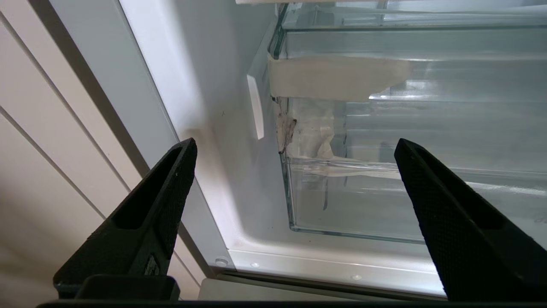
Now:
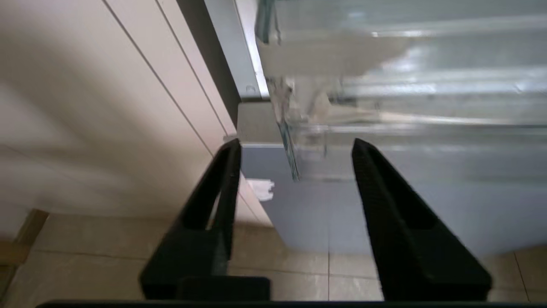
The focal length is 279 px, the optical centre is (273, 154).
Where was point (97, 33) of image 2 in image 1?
[30, 165]
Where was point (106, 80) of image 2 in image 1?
[44, 207]
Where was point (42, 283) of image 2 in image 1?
out of view
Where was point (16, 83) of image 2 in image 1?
out of view
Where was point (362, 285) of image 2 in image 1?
out of view
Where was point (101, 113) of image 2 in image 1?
[40, 236]
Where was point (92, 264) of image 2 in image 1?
out of view
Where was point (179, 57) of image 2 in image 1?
hidden
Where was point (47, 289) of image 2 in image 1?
out of view
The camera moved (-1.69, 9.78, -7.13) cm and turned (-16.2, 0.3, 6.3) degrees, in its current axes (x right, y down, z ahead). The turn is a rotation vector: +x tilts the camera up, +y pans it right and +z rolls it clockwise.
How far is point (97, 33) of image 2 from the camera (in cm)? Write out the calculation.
Match in image 1: (30, 165)
Lens distortion: small
Without the rotation = (30, 165) rotated by (16.2, -0.3, -6.3) degrees = (22, 113)
Disparity in y = 113 - 33 = 80 px
Pixels from centre = 113 - 154 = -41 px
Depth = (focal length · move down - pixels from centre · move ahead) / disparity = (279 · 9.78 - (-41) · (-7.13)) / 80 = (2728.62 - 292.33) / 80 = 2436.29 / 80 = 30.5 cm
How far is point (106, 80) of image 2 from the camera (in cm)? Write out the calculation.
Match in image 1: (44, 207)
Lens distortion: small
Without the rotation = (44, 207) rotated by (16.2, -0.3, -6.3) degrees = (50, 152)
Disparity in y = 152 - 80 = 72 px
Pixels from centre = 152 - 154 = -2 px
Depth = (focal length · move down - pixels from centre · move ahead) / disparity = (279 · 9.78 - (-2) · (-7.13)) / 72 = (2728.62 - 14.26) / 72 = 2714.36 / 72 = 37.7 cm
